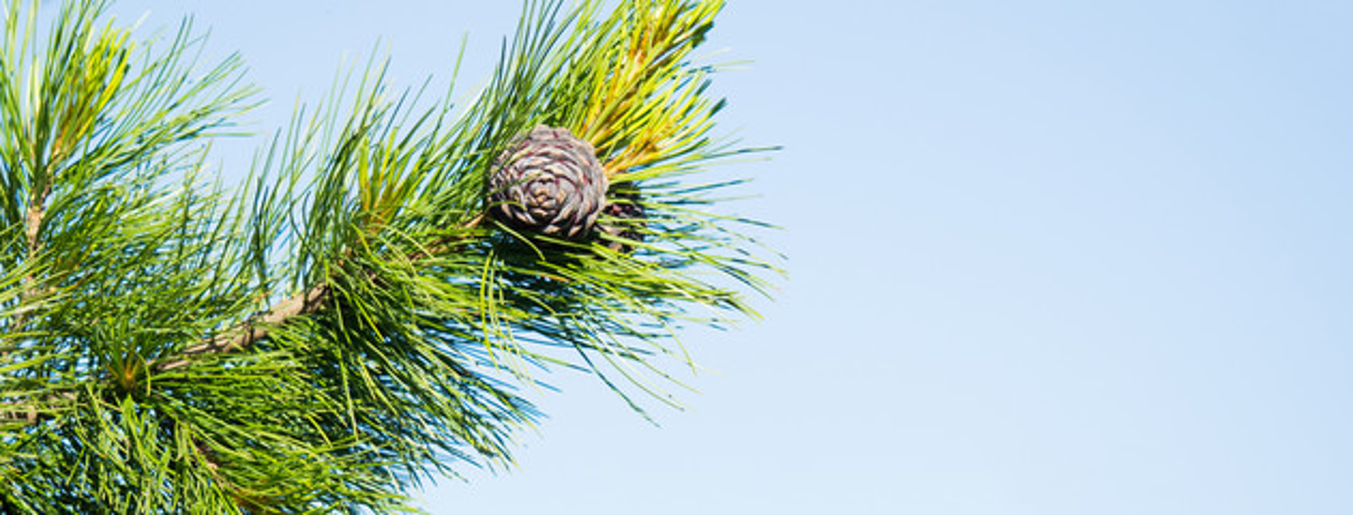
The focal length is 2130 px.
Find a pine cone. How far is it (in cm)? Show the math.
Position in the image: (547, 183)
Edges: (494, 168), (603, 198)
Span in the image = √((603 - 494)² + (198 - 168)²) = 113 px
Physical span ≈ 5.5 cm
Depth = focal length · physical span / span in the image = 2130 · 5.5 / 113 = 103.7 cm
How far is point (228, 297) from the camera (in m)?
1.074
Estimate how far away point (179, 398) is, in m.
1.077
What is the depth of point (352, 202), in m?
1.078
